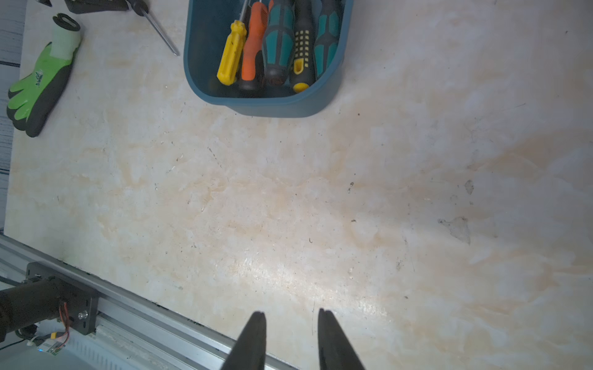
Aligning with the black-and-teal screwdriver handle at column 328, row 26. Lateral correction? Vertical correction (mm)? It needs 32 mm to the right and 135 mm up.
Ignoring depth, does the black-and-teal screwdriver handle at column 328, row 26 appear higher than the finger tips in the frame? Yes.
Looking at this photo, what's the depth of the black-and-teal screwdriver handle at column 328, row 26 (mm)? Around 200 mm.
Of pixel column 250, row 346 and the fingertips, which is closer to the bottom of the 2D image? Pixel column 250, row 346 is nearer the bottom of the 2D image than the fingertips.
